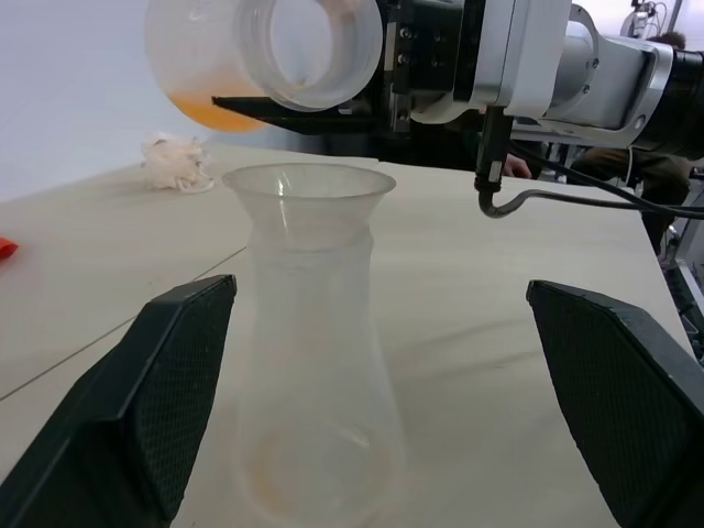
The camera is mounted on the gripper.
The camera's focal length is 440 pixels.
closest to cam between point <503, 63> and point <684, 474>? Answer: point <684, 474>
How far is it from point <179, 482> over to point <350, 117>? I need it in millimetres. Digits only. Answer: 156
Quick one: depth of point <350, 117>? I need it in millimetres. Digits only. Answer: 186
I'd like the distance from the camera to point <29, 370>. I need it in millimetres. Digits only. Answer: 264
What is the depth value of point <595, 369>? I need it in millimetres. Digits only. Answer: 75
